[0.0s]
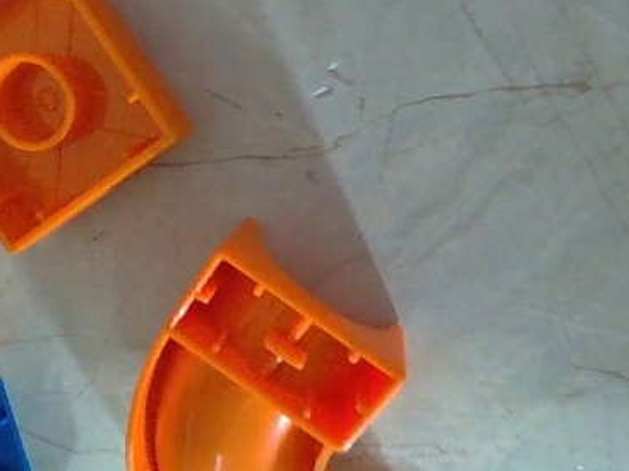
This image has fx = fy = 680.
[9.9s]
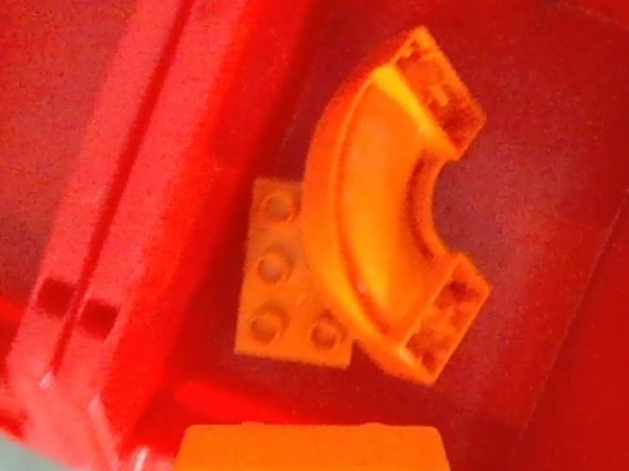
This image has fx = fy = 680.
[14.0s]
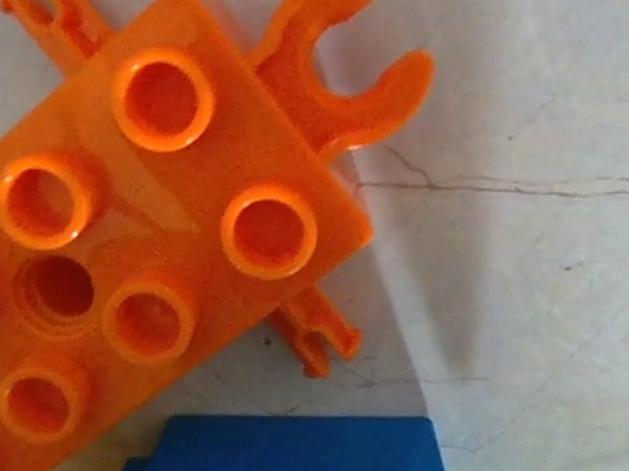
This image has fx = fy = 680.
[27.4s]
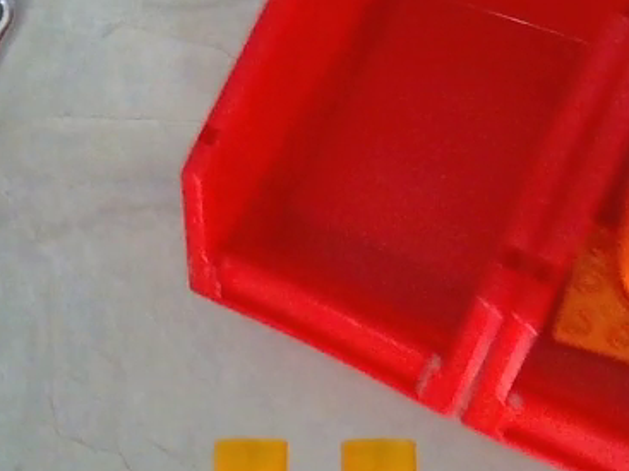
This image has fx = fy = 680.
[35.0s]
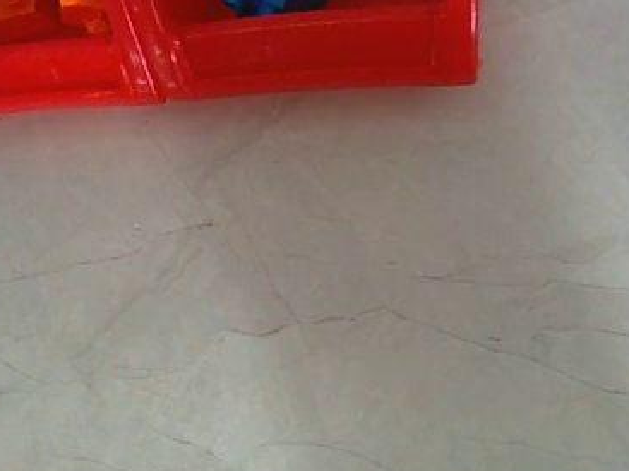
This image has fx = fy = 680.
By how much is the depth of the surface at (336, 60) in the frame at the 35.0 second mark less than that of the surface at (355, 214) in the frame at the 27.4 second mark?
0.055 m

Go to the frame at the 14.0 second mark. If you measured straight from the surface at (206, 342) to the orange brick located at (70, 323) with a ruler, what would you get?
approx. 0.016 m

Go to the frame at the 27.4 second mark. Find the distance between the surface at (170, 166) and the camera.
approx. 0.329 m

